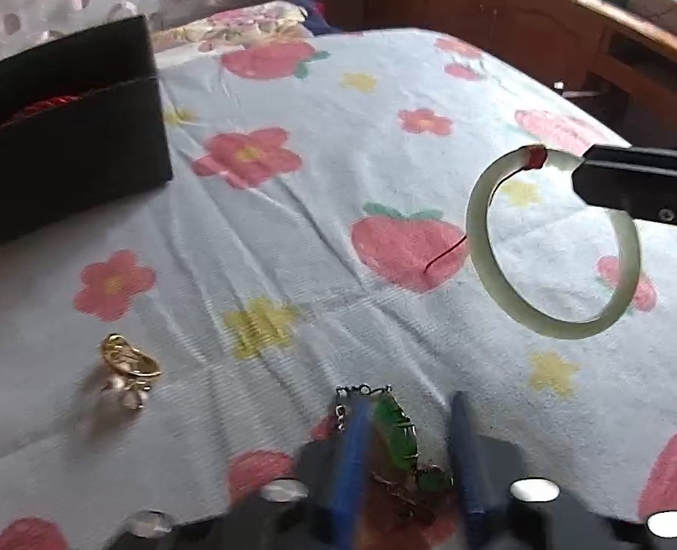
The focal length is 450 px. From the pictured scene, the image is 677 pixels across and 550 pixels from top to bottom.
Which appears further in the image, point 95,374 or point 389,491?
point 95,374

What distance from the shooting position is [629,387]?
0.141m

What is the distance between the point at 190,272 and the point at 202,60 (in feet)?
0.735

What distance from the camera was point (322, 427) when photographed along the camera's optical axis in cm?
13.1

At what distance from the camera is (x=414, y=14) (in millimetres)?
1490

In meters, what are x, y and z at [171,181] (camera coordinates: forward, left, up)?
(0.208, 0.084, 0.046)

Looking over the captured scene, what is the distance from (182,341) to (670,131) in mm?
1266

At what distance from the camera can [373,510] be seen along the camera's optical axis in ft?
0.372

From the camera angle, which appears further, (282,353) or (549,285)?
(549,285)

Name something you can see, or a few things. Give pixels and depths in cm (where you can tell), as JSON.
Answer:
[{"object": "flowered bedspread", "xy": [301, 206], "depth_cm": 19.8}, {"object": "silver chain", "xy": [403, 443]}]

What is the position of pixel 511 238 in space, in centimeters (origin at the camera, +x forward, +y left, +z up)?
(19.3, -7.8, 1.7)

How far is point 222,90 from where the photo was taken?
0.907 feet

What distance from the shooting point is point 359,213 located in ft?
0.647

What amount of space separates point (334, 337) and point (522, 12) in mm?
1399

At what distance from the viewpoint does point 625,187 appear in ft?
0.418

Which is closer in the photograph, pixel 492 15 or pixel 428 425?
pixel 428 425

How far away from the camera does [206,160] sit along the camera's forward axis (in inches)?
8.68

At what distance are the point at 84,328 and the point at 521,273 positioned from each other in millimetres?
177
